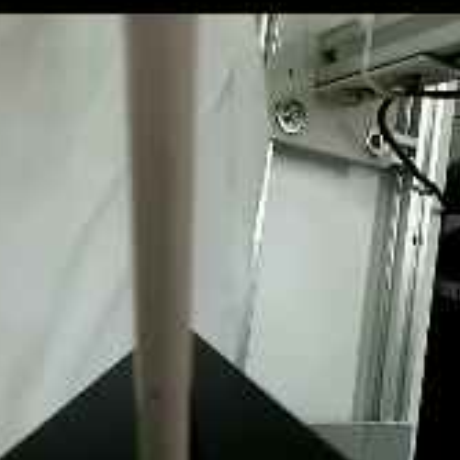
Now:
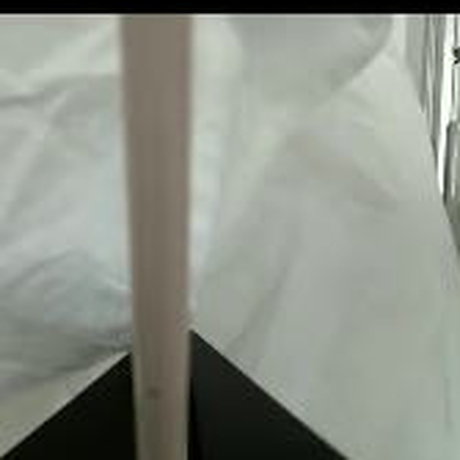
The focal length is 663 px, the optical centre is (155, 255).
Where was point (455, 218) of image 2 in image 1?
[275, 60]
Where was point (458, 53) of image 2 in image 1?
out of view
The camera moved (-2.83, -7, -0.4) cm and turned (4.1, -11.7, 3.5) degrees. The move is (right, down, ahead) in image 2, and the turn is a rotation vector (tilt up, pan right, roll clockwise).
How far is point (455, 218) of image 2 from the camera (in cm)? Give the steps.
Same point in image 1: (275, 60)
Lens distortion: small
With the camera's turn undone = (275, 60) rotated by (-4.1, 11.7, -3.5) degrees = (407, 90)
Shift in y = 90 - 218 = -128 px
Pixels from centre = 90 - 255 = -165 px
Depth = (focal length * move down - pixels from centre * move ahead) / shift = (663 * (-7) - (-165) * (-0.4)) / (-128) = (-4641 - 66) / (-128) = -4707 / (-128) = 36.8 cm
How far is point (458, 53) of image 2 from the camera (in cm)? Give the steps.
Same point in image 1: out of view, so can't triangulate
Estimated depth ≈ 37.8 cm
